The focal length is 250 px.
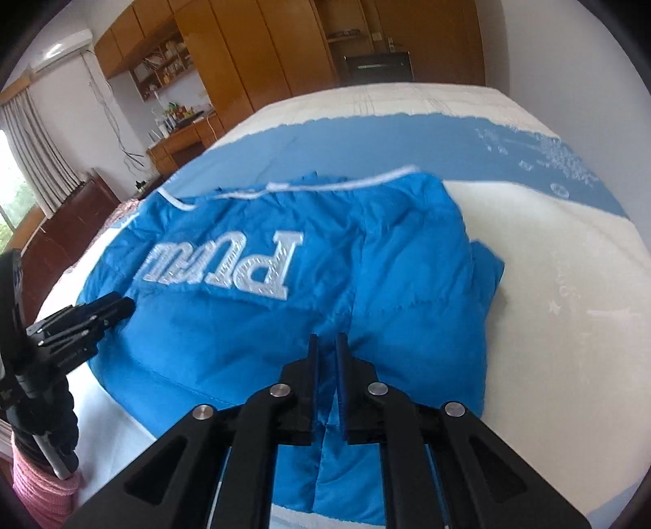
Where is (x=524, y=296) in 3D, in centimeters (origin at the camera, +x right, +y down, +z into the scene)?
(16.3, 1.7, 15.9)

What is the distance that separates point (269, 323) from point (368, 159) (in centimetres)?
29.5

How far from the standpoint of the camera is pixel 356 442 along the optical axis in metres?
0.07

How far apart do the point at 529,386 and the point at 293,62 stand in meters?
2.12

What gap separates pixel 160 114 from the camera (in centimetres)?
202.6

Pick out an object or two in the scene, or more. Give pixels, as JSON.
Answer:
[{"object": "bed", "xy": [570, 285]}]

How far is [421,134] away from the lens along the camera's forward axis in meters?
0.37

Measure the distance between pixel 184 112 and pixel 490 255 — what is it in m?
3.38

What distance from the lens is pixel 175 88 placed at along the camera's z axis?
1.90 meters

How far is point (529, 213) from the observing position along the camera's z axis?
20.7cm

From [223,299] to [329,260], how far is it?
0.259ft

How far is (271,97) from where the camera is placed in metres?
1.62

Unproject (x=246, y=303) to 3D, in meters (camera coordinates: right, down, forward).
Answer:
(-0.053, 0.018, 0.160)

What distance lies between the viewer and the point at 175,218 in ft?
0.91

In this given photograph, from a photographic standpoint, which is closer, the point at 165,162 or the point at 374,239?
the point at 374,239

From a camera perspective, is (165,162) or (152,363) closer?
(152,363)

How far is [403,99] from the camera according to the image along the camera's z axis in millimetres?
549

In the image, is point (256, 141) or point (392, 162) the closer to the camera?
point (392, 162)
